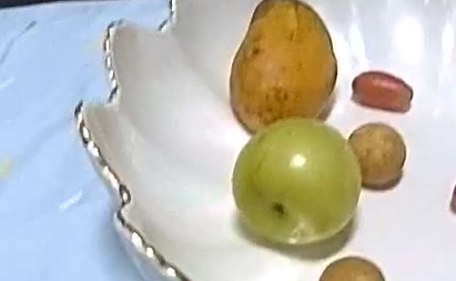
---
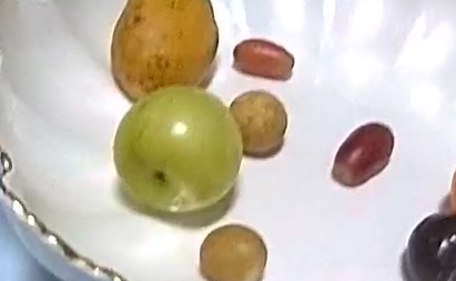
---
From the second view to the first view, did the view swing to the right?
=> no
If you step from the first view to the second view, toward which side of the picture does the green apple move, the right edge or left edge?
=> left edge
